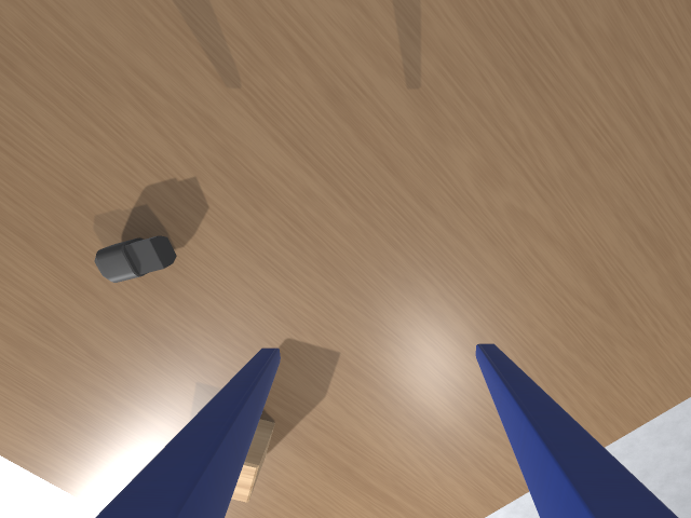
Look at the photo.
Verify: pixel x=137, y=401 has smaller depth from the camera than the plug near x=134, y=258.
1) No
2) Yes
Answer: 1)
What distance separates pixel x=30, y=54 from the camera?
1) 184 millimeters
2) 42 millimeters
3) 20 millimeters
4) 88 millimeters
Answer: 1)
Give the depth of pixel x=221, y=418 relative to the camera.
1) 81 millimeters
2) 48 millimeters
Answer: 1)
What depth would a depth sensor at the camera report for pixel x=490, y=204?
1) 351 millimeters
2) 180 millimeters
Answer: 2)
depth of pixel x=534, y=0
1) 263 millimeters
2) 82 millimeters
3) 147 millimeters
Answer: 3)
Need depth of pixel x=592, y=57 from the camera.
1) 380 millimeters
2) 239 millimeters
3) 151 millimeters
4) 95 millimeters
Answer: 3)
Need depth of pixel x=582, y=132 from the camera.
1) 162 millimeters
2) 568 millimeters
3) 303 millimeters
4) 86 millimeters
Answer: 1)
